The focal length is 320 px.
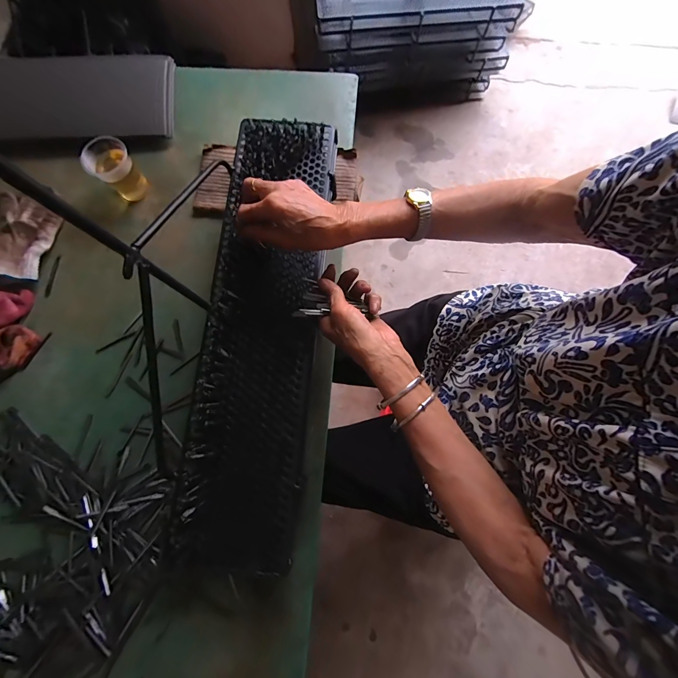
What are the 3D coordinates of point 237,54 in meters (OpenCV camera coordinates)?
(-0.376, -1.060, 1.195)

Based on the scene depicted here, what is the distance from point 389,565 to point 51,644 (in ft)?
2.729

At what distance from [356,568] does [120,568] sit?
2.417 feet

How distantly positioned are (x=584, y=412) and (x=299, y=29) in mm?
1607

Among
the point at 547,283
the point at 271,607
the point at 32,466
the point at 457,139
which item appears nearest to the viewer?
the point at 271,607

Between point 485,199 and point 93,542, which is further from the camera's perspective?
point 93,542

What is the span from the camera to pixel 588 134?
1.313 m

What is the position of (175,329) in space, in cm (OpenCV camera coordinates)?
(-25.0, -1.5, 49.2)

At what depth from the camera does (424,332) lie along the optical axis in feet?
1.696

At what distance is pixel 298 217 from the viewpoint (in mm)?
356

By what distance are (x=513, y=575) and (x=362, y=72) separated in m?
1.476

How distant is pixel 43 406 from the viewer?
462 mm

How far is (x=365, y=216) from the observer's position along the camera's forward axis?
0.373m

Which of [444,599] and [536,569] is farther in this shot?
[444,599]

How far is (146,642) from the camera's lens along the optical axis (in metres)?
0.401

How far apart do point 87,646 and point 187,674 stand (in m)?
0.127

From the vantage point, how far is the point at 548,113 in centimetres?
133.4

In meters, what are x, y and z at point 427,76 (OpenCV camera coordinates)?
(0.334, -0.987, 1.209)

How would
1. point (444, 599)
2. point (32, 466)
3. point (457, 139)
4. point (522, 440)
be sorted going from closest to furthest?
point (522, 440) → point (32, 466) → point (444, 599) → point (457, 139)

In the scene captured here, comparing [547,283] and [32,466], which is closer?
[32,466]

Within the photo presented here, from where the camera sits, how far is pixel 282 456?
0.388 meters

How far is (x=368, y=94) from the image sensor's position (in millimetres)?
1242

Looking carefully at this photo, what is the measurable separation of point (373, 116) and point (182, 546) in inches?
60.40
